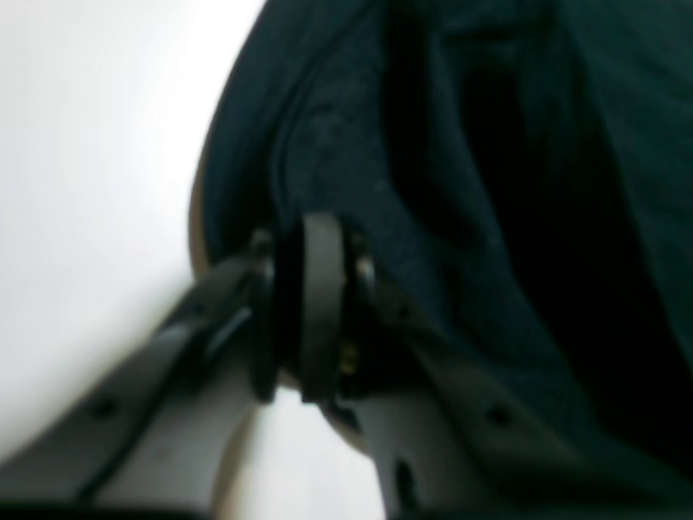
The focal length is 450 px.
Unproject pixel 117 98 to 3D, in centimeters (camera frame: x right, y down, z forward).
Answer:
(-5.9, -4.2, 11.0)

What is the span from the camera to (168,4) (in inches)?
4.67

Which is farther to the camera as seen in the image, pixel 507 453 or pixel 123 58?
pixel 123 58

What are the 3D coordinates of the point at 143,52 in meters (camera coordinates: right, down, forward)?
(-0.054, -0.055, 0.114)

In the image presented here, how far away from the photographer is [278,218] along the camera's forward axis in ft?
0.40

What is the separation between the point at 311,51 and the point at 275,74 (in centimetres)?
1.5

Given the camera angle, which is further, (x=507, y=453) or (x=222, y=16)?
(x=222, y=16)

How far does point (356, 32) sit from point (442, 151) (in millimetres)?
47

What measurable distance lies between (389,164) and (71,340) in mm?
105

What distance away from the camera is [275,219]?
122 millimetres

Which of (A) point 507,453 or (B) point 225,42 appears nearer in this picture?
(A) point 507,453

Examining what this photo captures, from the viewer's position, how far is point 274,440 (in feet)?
0.42

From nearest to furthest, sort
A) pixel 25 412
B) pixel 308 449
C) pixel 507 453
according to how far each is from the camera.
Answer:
1. pixel 507 453
2. pixel 25 412
3. pixel 308 449

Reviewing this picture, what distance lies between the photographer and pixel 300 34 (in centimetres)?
13.6

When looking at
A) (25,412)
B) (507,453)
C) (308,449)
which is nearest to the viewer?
(507,453)

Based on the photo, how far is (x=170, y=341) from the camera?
7.4 cm

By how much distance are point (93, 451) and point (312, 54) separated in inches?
4.84

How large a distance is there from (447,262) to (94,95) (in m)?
0.11

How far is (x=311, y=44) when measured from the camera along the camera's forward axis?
137 mm

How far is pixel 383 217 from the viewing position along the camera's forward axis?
0.14 metres

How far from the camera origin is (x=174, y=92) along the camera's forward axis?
0.12 m

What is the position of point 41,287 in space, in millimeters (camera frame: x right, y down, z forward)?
(-72, 6, 98)
